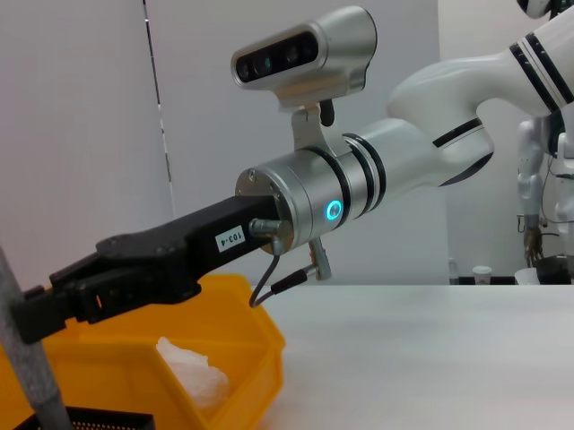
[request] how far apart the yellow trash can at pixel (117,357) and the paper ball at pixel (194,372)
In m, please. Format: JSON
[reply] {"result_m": 0.097}
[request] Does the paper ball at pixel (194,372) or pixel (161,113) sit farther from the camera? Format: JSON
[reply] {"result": "pixel (161,113)"}
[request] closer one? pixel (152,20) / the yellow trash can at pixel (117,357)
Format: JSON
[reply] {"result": "yellow trash can at pixel (117,357)"}
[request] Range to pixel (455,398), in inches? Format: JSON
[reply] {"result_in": 18.2}
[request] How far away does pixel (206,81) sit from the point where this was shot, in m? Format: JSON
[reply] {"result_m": 0.782}
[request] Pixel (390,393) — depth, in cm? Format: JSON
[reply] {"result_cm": 48.1}
